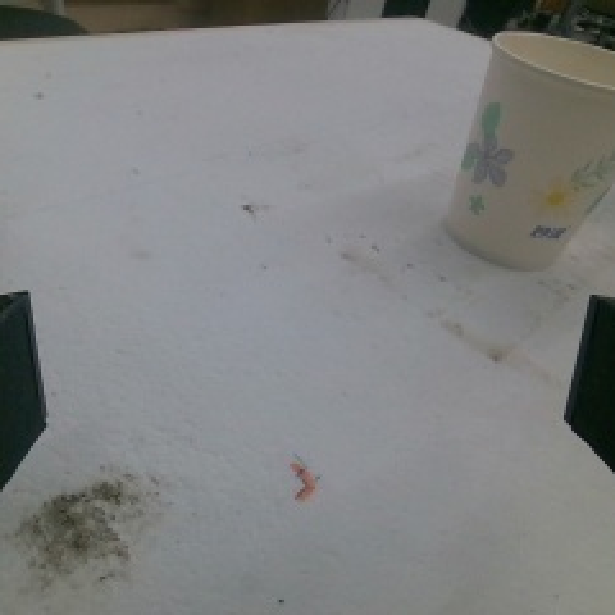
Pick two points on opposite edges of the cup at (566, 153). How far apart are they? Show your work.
Physical span ≈ 9.6 cm
Endpoints: (535, 269), (595, 47)
Span in the image = √((595 − 535)² + (269 − 47)²) = 230 px
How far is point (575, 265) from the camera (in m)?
0.252
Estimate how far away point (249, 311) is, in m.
0.190
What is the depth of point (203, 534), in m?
0.126
